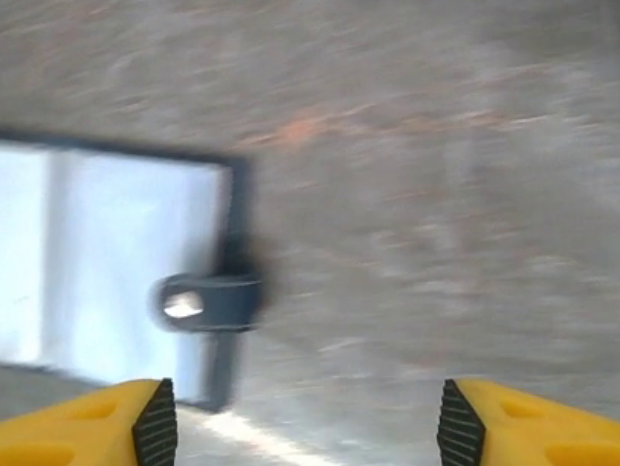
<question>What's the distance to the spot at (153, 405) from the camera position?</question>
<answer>Its depth is about 85 mm.</answer>
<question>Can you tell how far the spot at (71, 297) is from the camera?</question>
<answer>Roughly 254 mm.</answer>
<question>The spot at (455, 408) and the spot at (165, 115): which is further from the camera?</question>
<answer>It's the spot at (165, 115).</answer>
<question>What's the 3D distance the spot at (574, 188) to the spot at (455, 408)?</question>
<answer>Just about 147 mm.</answer>
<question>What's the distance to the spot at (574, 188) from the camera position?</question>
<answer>Close to 209 mm.</answer>
